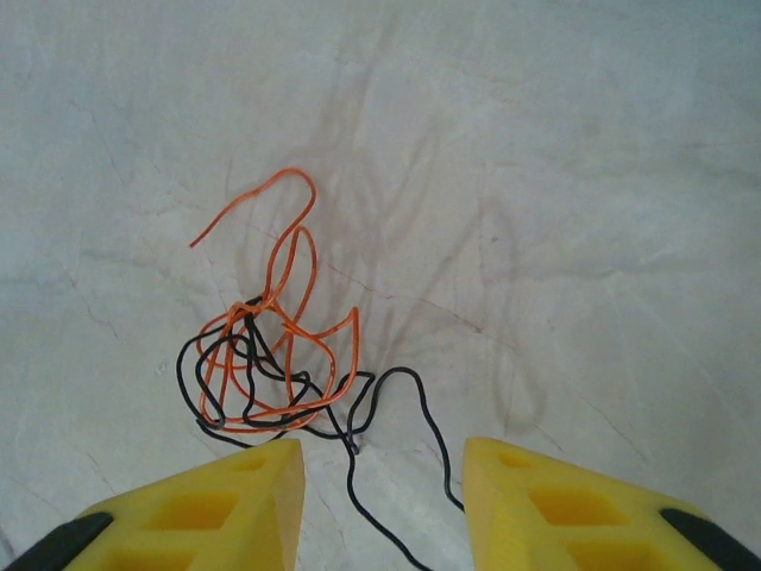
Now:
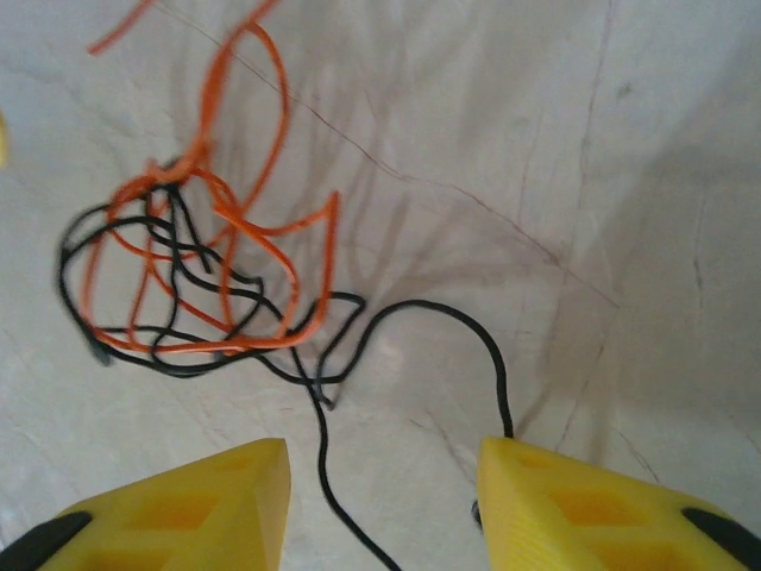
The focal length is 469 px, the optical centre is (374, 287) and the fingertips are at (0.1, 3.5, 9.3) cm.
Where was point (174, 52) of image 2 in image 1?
[238, 241]
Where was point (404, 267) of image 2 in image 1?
[395, 349]
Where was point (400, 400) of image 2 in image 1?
[404, 436]
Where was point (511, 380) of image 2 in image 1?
[468, 407]
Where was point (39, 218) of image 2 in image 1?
[130, 359]
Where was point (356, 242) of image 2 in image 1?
[364, 338]
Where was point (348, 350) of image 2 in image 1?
[366, 408]
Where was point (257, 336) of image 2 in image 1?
[309, 402]
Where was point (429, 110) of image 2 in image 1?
[398, 259]
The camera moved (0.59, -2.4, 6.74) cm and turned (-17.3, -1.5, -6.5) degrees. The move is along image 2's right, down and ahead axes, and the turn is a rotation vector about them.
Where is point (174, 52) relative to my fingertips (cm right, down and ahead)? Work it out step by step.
Same point in image 1: (238, 241)
Lens distortion: small
Without the rotation = (238, 241) rotated by (17.3, 1.5, 6.5) degrees = (255, 74)
Shift in x = 255 - 174 = 81 px
Pixels from centre = 255 - 374 = -119 px
Depth = (focal length · move right - pixels from centre · move ahead) / shift = (469 · 0.59 - (-119) · 6.74) / 81 = (276.71 - (-802.06)) / 81 = 1078.77 / 81 = 13.3 cm
Right of the camera = (x - centre x) · depth / focal length = (174 - 374) · 13.3 / 469 = -5.7 cm
Down from the camera = (y - centre y) · depth / focal length = (52 - 287) · 13.3 / 469 = -6.7 cm
From the fingertips = (right, down, depth) - fingertips = (-5.7, -6.7, 13.3) - (0.1, 3.5, 9.3) = (-5.8, -10.2, 4.0) cm
Would closing now pinch that exact spot? no
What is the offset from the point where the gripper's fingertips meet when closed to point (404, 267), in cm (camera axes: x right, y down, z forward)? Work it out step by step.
Same point in image 1: (395, 349)
Lens distortion: small
Without the rotation = (395, 349) rotated by (17.3, 1.5, 6.5) degrees = (408, 209)
Shift in y = 209 - 267 = -58 px
Pixels from centre = 209 - 287 = -78 px
Depth = (focal length · move down - pixels from centre · move ahead) / shift = (469 · (-2.4) - (-78) · 6.74) / (-58) = (-1125.6 - (-525.72)) / (-58) = -599.88 / (-58) = 10.3 cm
Right of the camera = (x - centre x) · depth / focal length = (404 - 374) · 10.3 / 469 = 0.7 cm
Down from the camera = (y - centre y) · depth / focal length = (267 - 287) · 10.3 / 469 = -0.4 cm
From the fingertips = (right, down, depth) - fingertips = (0.7, -0.4, 10.3) - (0.1, 3.5, 9.3) = (0.6, -3.9, 1.0) cm
Would closing now pinch that exact spot? no
